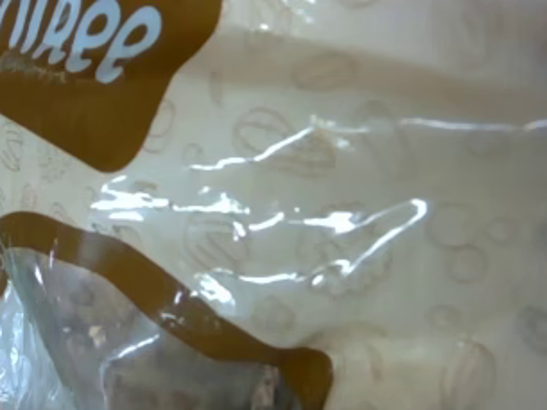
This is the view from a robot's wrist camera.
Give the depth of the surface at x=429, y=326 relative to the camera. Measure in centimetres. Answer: around 6 centimetres
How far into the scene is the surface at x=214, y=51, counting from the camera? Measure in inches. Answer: around 3 inches
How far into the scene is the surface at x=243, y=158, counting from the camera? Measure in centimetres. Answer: around 7 centimetres
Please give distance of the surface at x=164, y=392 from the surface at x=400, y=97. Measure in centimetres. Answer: around 5 centimetres
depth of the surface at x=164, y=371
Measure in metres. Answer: around 0.08 metres
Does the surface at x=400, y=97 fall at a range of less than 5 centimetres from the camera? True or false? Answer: false
